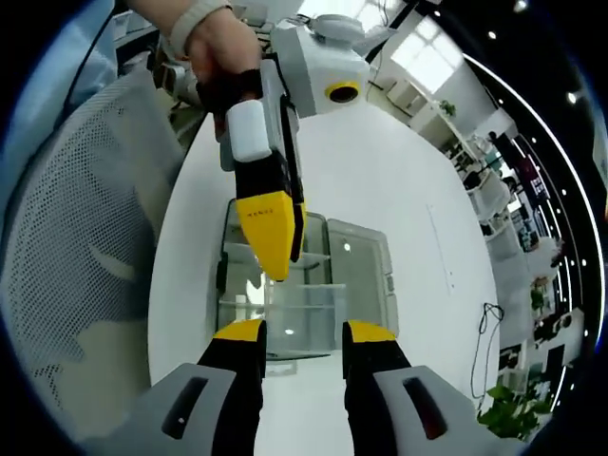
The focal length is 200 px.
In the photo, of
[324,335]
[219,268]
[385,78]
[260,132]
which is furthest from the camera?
[385,78]

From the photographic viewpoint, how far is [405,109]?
11.637 feet

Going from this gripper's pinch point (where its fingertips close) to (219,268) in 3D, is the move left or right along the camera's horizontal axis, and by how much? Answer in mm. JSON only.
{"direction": "left", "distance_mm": 83}

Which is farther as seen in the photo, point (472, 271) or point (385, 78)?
point (385, 78)

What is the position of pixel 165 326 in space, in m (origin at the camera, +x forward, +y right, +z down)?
(0.156, -0.145, 0.098)

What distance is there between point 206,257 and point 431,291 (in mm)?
413

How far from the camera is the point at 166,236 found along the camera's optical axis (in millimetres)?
195

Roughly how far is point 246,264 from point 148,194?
0.160 metres

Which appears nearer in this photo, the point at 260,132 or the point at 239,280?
the point at 260,132

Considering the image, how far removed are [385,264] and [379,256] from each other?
0.016 m

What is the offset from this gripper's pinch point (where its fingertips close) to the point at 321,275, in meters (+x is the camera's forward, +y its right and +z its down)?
(0.102, 0.015, -0.012)

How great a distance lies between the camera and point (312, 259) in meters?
0.220

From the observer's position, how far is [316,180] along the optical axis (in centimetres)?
33.0

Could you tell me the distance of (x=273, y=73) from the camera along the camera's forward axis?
0.091 metres

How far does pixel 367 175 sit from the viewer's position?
402 mm

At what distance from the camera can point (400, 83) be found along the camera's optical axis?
3191mm

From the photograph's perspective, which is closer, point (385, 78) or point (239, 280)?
point (239, 280)

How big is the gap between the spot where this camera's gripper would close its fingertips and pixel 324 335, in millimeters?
85

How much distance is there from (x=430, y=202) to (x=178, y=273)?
61.2 centimetres

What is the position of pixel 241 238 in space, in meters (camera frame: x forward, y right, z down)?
(0.233, -0.076, 0.007)

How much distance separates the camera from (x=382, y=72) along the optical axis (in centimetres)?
321.3

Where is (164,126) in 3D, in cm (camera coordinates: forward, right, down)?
(18.5, -18.0, -13.7)

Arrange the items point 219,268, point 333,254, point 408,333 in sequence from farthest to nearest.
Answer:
point 408,333
point 333,254
point 219,268

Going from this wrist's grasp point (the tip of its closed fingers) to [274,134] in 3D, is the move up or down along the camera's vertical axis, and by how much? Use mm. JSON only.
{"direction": "up", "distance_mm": 107}

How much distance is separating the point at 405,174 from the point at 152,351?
0.635 metres

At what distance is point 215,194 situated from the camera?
243 mm

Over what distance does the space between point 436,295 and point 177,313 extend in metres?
0.459
